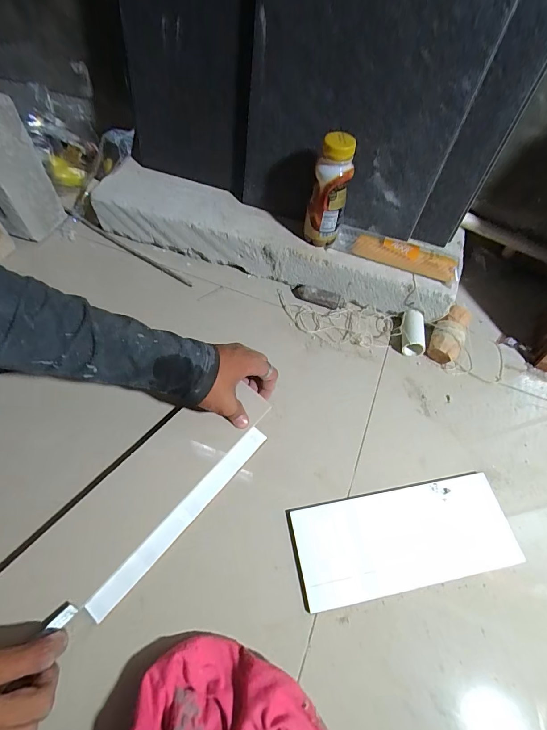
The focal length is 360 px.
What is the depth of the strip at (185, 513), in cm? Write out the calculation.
Edges: (262, 433), (89, 617)
Physical size ≈ 28.6 cm
Size in the image = √((262 − 89)² + (617 − 433)²) = 253 px
Depth = focal length × physical size / size in the image = 360 × 28.6 / 253 = 40.7 cm
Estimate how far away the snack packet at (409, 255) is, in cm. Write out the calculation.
Edges: (354, 241), (455, 272)
Physical size ≈ 15.6 cm
Size in the image = √((455 − 354)² + (272 − 241)²) = 106 px
Depth = focal length × physical size / size in the image = 360 × 15.6 / 106 = 53.0 cm
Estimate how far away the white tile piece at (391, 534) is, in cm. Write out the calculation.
Edges: (295, 564), (504, 515)
Physical size ≈ 24.2 cm
Size in the image = √((504 − 295)² + (564 − 515)²) = 215 px
Depth = focal length × physical size / size in the image = 360 × 24.2 / 215 = 40.5 cm
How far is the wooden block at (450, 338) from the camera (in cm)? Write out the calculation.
Edges: (459, 305), (438, 364)
Physical size ≈ 9.4 cm
Size in the image = √((459 − 438)² + (364 − 305)²) = 63 px
Depth = focal length × physical size / size in the image = 360 × 9.4 / 63 = 53.7 cm
